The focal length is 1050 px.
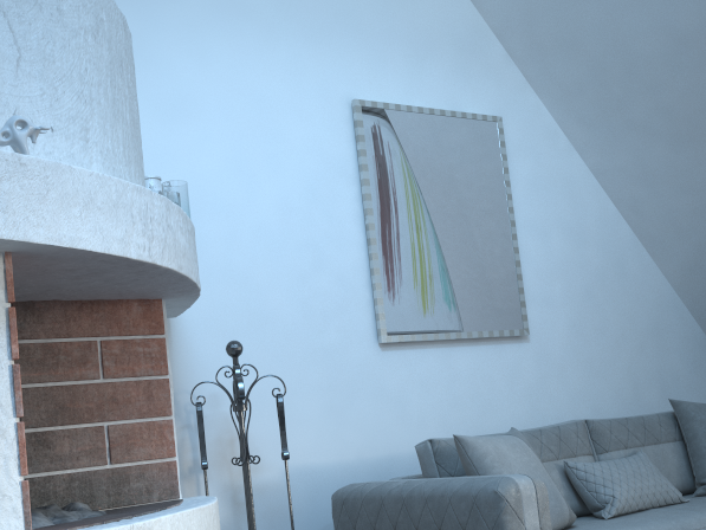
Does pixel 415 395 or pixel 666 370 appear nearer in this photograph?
pixel 415 395

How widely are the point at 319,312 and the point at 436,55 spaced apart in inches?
63.4

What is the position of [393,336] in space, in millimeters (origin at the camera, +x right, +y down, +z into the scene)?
(191, 340, 4958)

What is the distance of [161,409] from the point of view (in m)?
3.67

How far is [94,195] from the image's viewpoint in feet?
9.31

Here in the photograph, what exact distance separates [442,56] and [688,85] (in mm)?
1267

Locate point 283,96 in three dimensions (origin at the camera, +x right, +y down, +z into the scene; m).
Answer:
(-0.32, -0.78, 4.91)

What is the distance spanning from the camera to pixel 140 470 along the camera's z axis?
3584 millimetres

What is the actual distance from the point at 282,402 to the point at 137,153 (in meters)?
1.15

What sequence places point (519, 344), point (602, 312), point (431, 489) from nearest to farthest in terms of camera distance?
1. point (431, 489)
2. point (519, 344)
3. point (602, 312)

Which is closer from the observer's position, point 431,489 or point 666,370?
point 431,489

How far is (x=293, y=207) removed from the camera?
4826mm

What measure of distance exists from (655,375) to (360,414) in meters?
2.12

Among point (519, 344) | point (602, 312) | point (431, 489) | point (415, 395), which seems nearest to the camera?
point (431, 489)

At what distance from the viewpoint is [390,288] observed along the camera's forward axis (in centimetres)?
501

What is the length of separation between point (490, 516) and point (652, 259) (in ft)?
10.2

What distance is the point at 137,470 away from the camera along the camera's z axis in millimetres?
3579

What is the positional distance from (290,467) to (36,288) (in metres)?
1.68

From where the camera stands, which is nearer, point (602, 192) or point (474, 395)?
point (474, 395)

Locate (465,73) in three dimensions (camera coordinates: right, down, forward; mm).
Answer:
(599, -1013, 5608)

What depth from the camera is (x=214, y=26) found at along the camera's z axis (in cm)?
478

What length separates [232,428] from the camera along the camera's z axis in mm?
4433

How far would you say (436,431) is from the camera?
5.04 m
